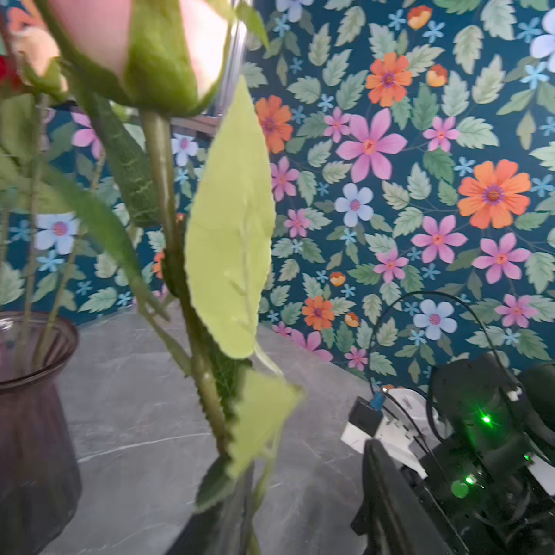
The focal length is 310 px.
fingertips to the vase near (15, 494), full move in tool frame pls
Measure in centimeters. 26.4 cm left; 19.4 cm down; 10.1 cm forward
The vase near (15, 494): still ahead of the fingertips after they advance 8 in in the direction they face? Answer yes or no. no
